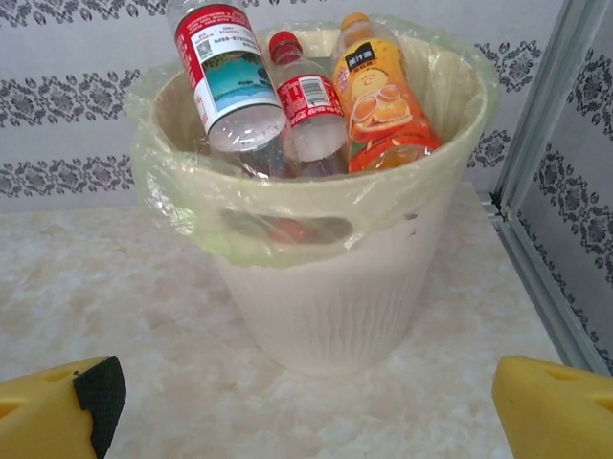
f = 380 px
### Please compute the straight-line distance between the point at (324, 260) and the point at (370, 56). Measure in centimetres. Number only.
16.1

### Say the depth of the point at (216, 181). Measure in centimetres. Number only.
21.7

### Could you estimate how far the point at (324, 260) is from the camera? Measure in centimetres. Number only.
25.6

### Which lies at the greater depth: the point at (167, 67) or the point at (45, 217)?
point at (45, 217)

